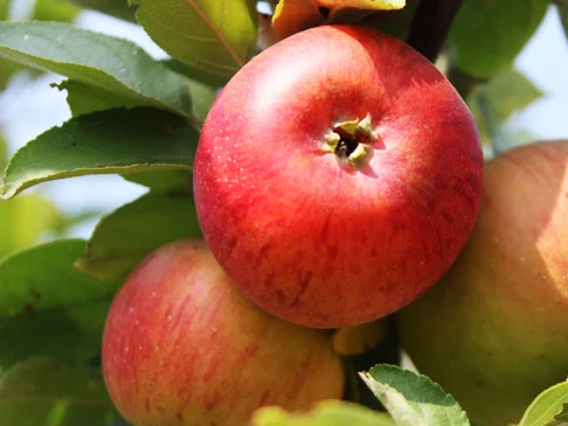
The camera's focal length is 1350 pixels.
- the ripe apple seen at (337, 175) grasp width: 7.5 cm
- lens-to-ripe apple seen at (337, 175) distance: 33.1 cm
